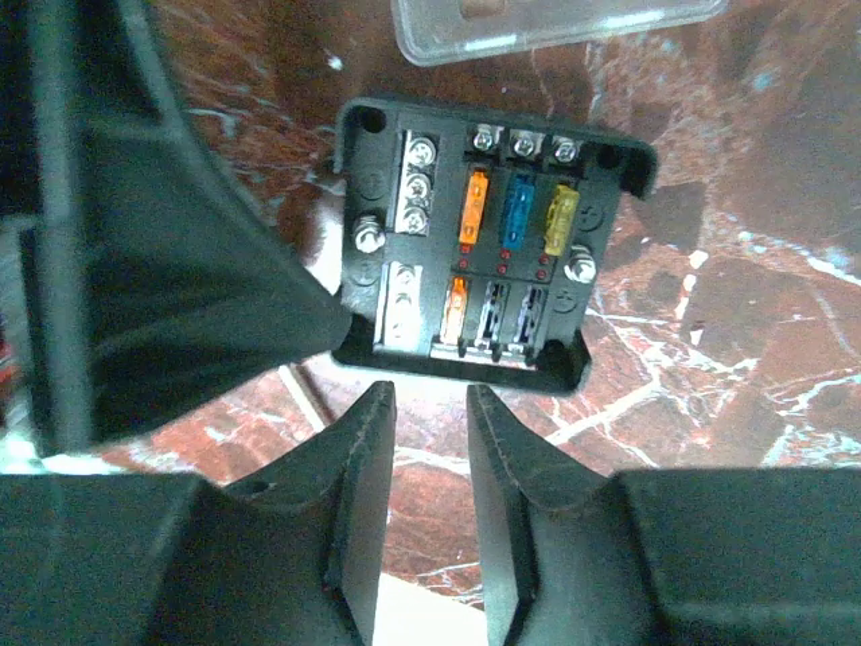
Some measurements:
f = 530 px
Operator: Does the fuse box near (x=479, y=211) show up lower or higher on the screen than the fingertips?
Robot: Higher
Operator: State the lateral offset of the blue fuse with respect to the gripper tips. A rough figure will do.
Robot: Right 3 cm
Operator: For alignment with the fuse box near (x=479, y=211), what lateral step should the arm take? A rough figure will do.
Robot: Right 2 cm
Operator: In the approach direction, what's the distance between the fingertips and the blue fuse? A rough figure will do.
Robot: Approx. 4 cm
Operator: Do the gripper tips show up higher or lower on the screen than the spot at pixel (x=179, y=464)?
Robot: Higher
